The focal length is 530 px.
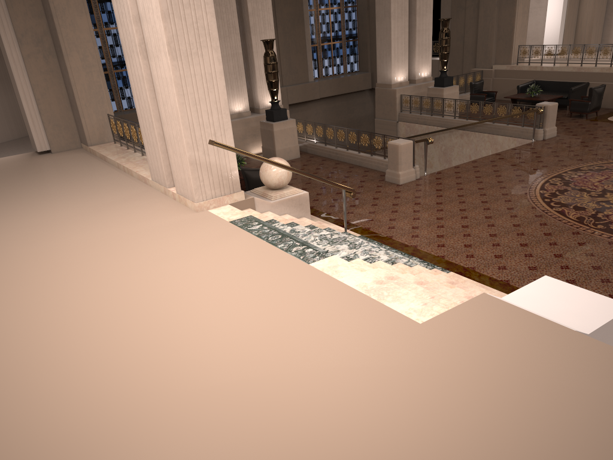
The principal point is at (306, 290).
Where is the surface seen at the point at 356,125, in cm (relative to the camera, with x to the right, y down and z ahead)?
(236, -780, 2492)

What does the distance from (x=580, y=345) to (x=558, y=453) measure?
3.75 ft

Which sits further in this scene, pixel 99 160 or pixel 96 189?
pixel 99 160

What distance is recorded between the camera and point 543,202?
9.15m

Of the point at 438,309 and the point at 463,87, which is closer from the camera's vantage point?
the point at 438,309

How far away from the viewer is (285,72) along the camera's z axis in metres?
21.6

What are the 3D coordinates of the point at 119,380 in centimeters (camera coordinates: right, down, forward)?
(-137, 66, 387)

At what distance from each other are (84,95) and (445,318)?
9936 mm

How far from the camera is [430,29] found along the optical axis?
16.6 meters

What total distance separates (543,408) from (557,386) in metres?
0.26

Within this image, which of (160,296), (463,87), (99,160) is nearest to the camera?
(160,296)

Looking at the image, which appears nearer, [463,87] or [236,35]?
[236,35]

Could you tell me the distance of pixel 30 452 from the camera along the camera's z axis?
10.7 feet

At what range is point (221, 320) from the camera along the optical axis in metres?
4.51

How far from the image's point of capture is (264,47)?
12.4 meters

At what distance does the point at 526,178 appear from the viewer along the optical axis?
10.4 meters

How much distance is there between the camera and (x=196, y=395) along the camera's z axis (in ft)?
11.9

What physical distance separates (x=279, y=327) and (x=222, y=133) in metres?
3.70

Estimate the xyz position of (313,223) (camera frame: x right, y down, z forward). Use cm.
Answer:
(11, -101, 791)

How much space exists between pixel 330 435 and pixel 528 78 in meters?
18.0

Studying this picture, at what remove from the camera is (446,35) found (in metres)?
15.2

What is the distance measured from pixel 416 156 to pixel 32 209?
11813mm

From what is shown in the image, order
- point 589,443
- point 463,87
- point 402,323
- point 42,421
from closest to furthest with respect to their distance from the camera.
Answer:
point 589,443 → point 42,421 → point 402,323 → point 463,87
